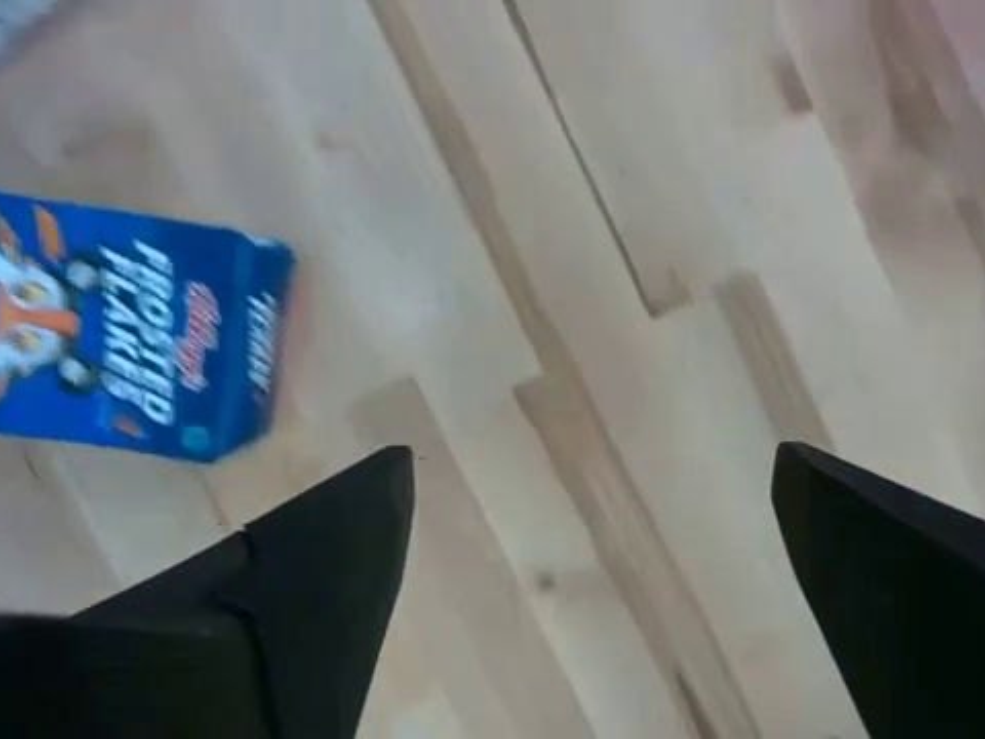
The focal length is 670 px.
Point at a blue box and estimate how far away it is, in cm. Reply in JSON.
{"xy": [95, 321], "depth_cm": 20.1}
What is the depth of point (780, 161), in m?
0.245
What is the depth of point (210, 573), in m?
0.064
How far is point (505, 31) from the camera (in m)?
0.237
